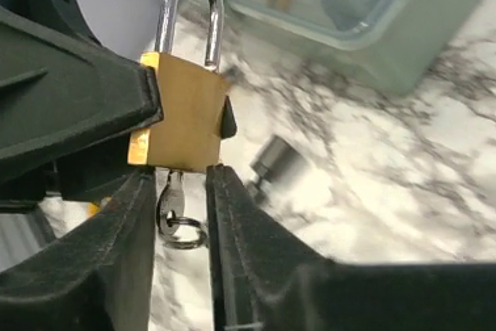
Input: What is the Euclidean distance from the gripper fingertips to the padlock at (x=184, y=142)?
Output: 0.4 inches.
